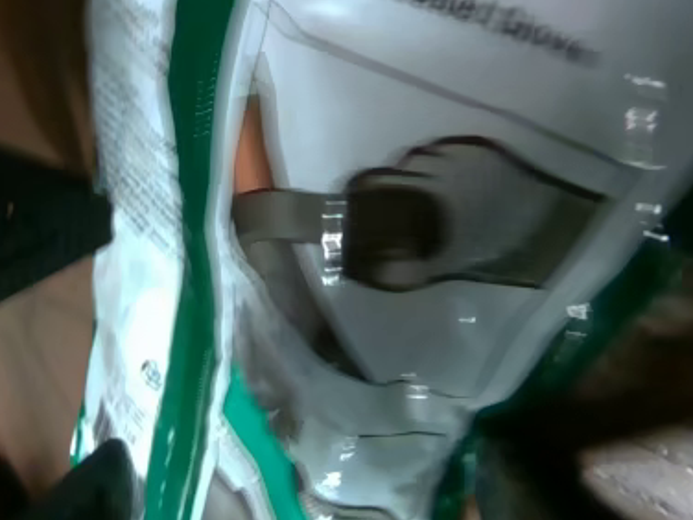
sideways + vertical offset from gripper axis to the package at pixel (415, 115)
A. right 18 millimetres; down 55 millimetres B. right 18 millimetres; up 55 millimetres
B

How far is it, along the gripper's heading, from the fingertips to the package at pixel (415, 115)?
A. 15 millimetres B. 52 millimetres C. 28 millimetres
A

